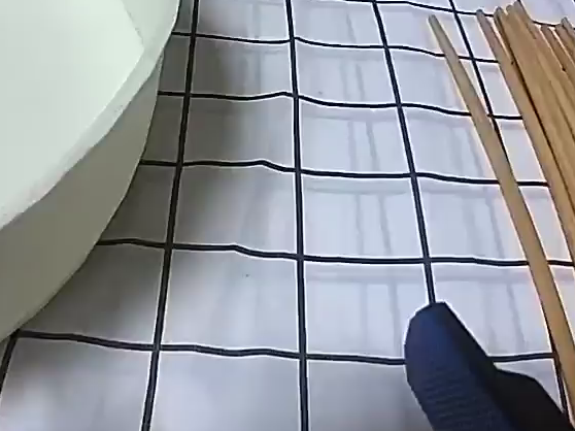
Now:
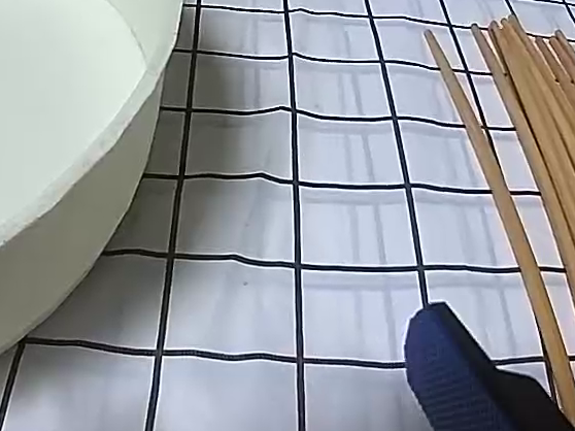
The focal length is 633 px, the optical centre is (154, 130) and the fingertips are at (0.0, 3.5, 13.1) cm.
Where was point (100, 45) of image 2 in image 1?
[96, 29]
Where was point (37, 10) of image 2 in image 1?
out of view
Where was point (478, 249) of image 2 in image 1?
[485, 241]
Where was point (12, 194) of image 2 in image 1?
[3, 182]
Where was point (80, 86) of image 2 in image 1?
[75, 70]
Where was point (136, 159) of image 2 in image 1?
[133, 145]
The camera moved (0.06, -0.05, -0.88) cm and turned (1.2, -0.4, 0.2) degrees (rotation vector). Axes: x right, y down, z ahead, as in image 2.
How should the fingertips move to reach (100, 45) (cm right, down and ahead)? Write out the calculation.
Match in image 1: (96, 29)
Lens distortion: small
Without the rotation = (96, 29) rotated by (-1.2, 0.4, -0.2) degrees = (100, 43)
Parallax in y = 43 − 45 = -2 px, too small to triangulate
Depth ≈ 27.8 cm
Right of the camera = (x − centre x) × depth / focal length = (100 − 154) × 27.8 / 633 = -2.4 cm
Down from the camera = (y − centre y) × depth / focal length = (45 − 130) × 27.8 / 633 = -3.7 cm
Offset = (right, down, depth) − fingertips = (-2.4, -3.7, 27.8) − (0.0, 3.5, 13.1) = (-2.4, -7.2, 14.7) cm
Between the fingers? no
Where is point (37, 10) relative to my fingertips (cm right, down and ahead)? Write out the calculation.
Match in image 1: out of view, so can't triangulate
Depth ≈ 29.9 cm
Right of the camera ≈ -5.6 cm
Down from the camera ≈ -5.8 cm
Offset = (right, down, depth) − fingertips = (-5.6, -5.8, 29.9) − (0.0, 3.5, 13.1) = (-5.6, -9.3, 16.8) cm
Between the fingers? no
